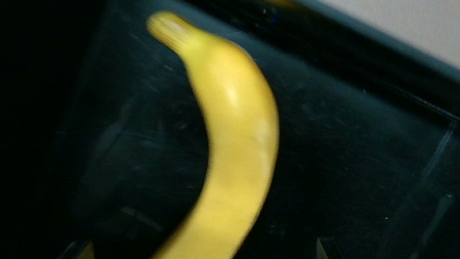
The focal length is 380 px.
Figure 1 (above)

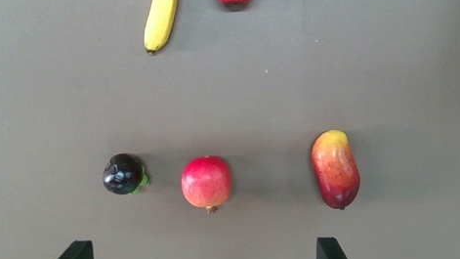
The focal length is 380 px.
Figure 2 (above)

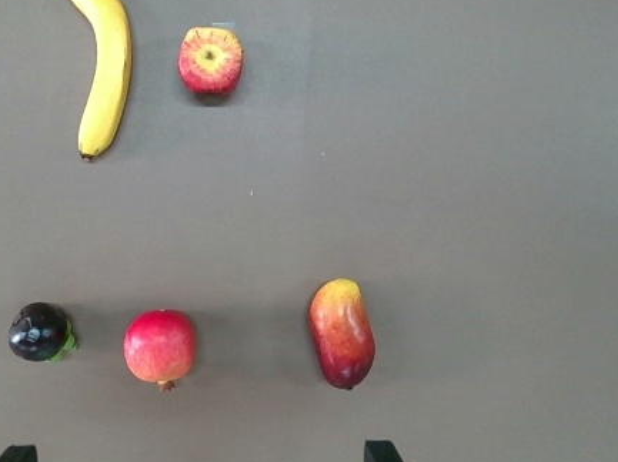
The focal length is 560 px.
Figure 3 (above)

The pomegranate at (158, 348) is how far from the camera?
Approx. 56.7 centimeters.

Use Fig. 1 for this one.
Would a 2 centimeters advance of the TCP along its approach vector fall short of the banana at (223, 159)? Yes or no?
Yes.

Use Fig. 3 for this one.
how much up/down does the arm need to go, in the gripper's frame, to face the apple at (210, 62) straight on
Up: 20.7 centimeters.

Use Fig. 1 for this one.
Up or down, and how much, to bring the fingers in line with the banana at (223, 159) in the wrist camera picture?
Up: 3.0 centimeters.

